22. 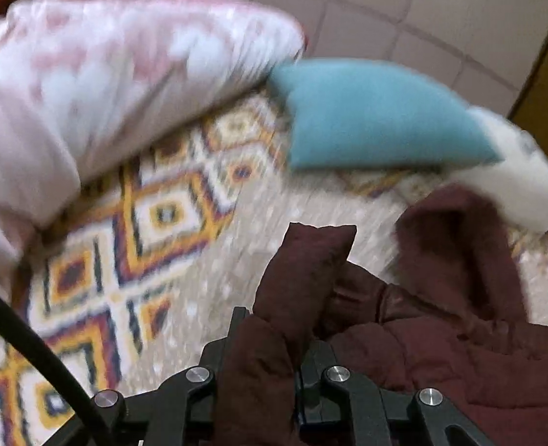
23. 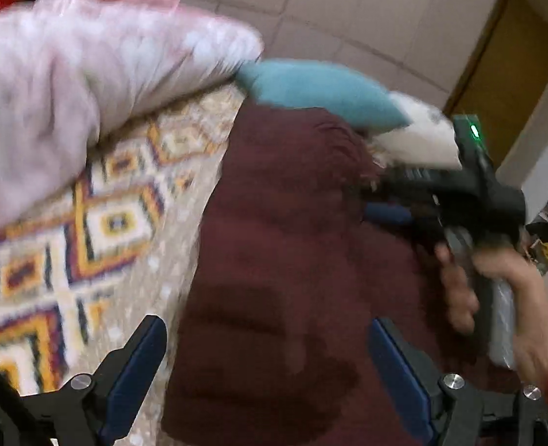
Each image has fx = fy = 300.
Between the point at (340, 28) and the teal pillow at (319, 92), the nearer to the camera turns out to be the teal pillow at (319, 92).
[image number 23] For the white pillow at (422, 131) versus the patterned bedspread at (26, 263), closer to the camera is the patterned bedspread.
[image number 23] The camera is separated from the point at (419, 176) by 22.9 centimetres.
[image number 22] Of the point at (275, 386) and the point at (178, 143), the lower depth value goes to the point at (275, 386).
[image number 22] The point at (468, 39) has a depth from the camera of 119.9 centimetres.
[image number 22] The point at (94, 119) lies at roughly 27.5 centimetres from the camera.
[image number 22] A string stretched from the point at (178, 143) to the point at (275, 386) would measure 46.4 centimetres.
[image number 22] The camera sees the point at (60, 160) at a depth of 24.6 centimetres.
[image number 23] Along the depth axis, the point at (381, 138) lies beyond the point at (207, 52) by 18.6 centimetres.
